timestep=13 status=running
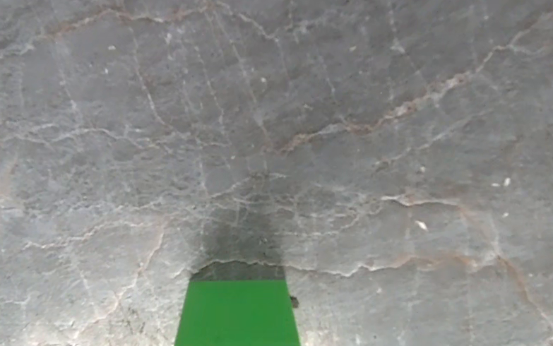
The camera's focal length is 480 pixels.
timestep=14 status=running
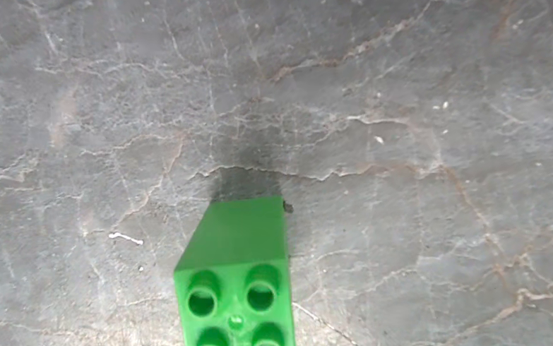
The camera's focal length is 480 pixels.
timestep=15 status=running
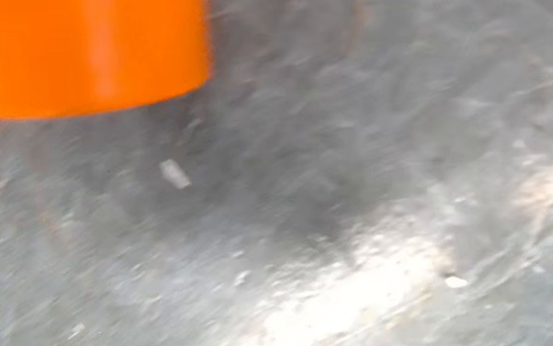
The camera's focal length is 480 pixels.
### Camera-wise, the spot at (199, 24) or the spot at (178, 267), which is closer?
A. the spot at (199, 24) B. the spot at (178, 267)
A

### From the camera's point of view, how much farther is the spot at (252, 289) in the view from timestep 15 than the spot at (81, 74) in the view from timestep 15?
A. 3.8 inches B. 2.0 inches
B

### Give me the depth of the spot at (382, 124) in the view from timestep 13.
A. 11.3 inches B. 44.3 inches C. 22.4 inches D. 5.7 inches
D

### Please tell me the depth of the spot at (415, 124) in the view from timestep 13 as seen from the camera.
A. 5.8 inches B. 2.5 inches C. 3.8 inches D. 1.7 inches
A

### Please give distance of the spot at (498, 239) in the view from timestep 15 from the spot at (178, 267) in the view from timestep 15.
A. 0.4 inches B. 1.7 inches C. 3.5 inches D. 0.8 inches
C

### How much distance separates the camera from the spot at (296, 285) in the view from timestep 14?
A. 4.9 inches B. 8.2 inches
B

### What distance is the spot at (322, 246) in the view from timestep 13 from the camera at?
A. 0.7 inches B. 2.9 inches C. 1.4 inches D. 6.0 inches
D

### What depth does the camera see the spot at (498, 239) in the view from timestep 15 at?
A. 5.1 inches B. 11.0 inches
A

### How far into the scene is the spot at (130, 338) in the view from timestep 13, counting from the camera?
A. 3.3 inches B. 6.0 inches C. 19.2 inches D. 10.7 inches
B

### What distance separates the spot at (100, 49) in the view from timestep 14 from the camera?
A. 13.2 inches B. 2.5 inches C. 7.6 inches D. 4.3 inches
C

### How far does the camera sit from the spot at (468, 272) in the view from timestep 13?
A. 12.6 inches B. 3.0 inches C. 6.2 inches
C

